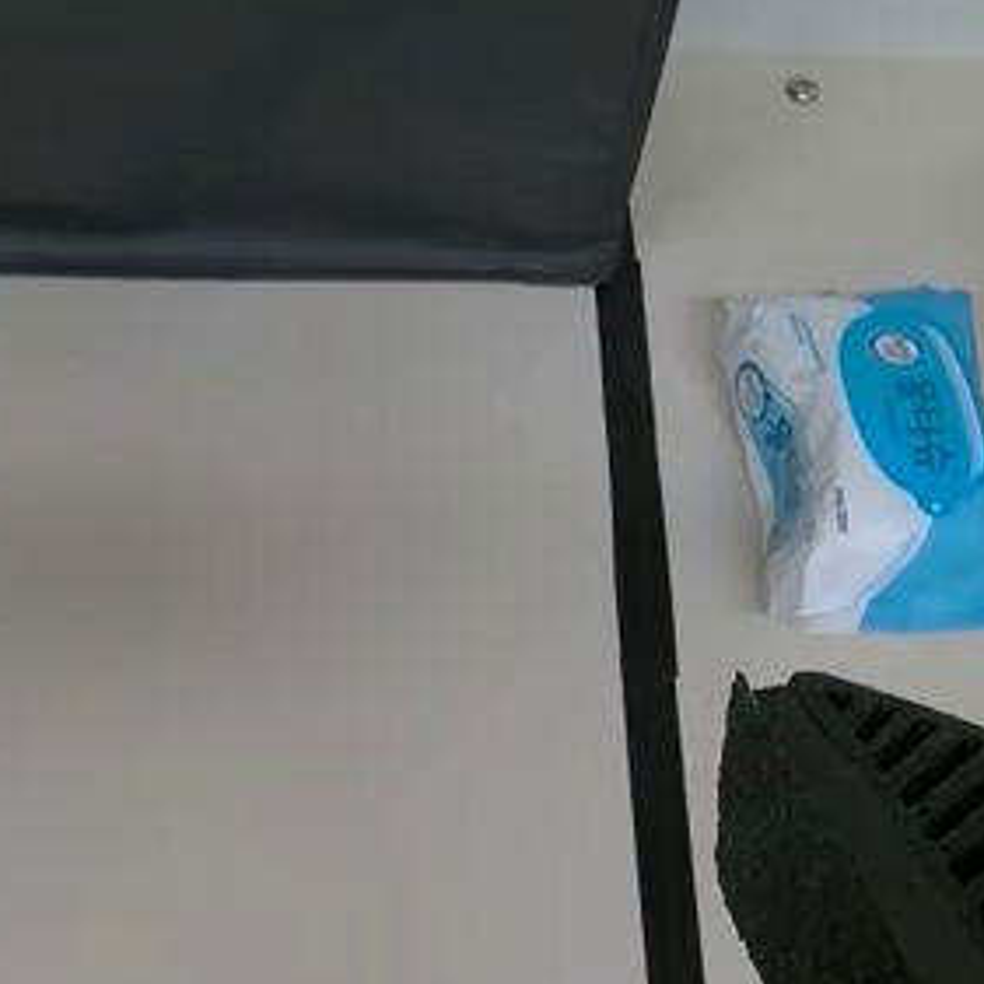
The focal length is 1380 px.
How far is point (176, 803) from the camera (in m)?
0.450
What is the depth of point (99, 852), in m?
0.443
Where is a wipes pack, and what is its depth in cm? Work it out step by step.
Pixel: (901, 534)
Endpoints: (858, 299), (919, 633)
Size in pixels = √((919 - 858)² + (633 - 299)²) = 340 px
Real size ≈ 11.8 cm
Distance from the camera = focal length × real size / size in pixels = 1380 × 11.8 / 340 = 47.9 cm
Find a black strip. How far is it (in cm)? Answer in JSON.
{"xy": [632, 421], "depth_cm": 51.5}
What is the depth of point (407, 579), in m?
0.486
